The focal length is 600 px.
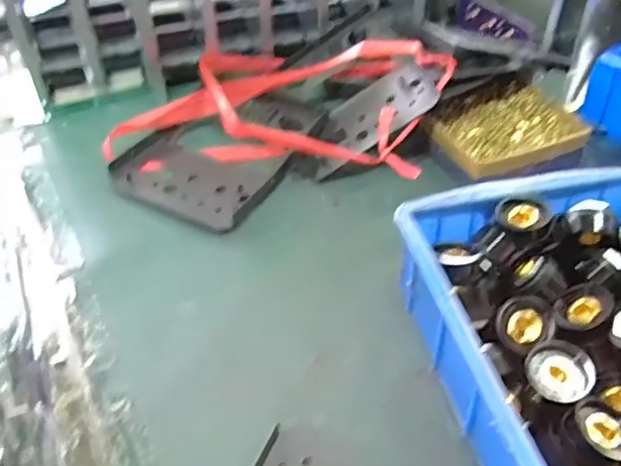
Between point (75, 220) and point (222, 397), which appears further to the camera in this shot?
point (75, 220)

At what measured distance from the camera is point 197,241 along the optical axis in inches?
20.99

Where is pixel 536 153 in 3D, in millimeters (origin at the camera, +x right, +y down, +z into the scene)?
(215, -75, 573)

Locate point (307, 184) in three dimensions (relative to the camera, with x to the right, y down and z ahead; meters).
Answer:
(-0.002, -0.048, 0.591)

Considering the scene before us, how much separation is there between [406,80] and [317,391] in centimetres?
33.6

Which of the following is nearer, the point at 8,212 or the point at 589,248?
the point at 589,248

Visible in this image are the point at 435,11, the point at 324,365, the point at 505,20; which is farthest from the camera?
the point at 435,11

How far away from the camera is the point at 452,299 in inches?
14.72

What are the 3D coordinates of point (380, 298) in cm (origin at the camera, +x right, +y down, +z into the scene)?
(5.6, 5.2, 48.5)

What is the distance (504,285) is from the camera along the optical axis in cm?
44.4

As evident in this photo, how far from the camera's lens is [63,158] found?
0.619 meters

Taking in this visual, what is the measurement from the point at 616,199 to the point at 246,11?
503 millimetres

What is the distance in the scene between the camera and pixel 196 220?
0.549m

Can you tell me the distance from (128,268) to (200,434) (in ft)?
0.556

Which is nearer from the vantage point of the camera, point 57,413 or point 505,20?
point 57,413

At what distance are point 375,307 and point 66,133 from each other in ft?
1.325

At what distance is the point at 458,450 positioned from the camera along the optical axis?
1.262 ft

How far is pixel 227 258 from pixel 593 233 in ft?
0.952

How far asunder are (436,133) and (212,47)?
26.9 cm

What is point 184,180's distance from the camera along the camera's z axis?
587 millimetres

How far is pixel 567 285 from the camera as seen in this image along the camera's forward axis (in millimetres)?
426

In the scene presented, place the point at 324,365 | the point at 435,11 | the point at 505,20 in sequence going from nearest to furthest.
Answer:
1. the point at 324,365
2. the point at 505,20
3. the point at 435,11

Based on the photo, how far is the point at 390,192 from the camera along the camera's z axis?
1.912 ft
